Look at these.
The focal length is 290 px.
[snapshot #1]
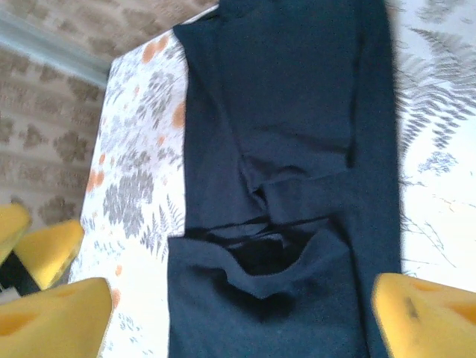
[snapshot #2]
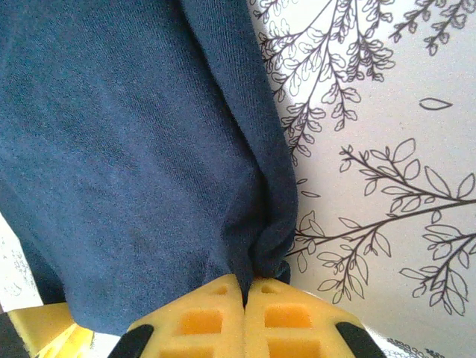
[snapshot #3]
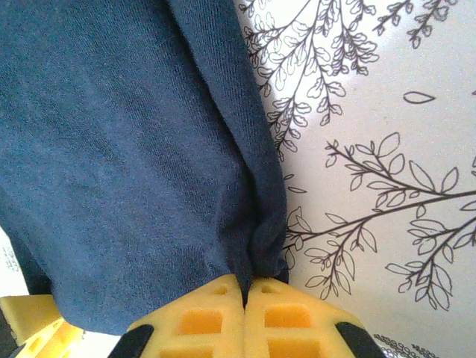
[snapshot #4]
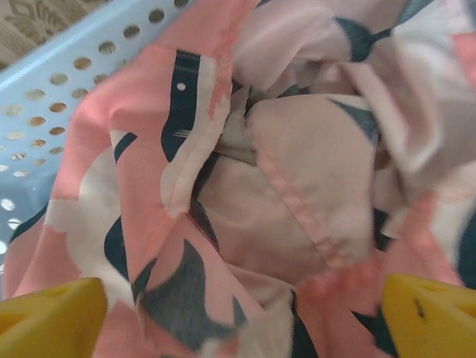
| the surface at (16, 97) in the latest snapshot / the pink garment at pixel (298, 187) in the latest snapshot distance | 142 mm |
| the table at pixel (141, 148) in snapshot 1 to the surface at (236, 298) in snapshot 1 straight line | 304 mm |
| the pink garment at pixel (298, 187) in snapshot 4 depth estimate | 131 mm |
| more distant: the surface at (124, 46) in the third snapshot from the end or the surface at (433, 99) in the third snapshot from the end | The surface at (124, 46) in the third snapshot from the end |
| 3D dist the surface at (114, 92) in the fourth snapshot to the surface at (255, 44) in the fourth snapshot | 87 mm |
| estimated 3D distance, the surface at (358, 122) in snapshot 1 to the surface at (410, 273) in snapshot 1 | 116 mm |
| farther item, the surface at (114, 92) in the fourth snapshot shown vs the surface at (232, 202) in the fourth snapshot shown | The surface at (114, 92) in the fourth snapshot shown |
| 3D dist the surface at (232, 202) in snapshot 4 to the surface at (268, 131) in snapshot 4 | 41 mm |
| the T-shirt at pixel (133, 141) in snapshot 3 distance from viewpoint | 108 mm |
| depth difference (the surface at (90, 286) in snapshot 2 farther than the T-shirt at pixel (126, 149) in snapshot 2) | 58 mm |
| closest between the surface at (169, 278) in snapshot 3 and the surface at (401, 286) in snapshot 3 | The surface at (401, 286) in snapshot 3 |
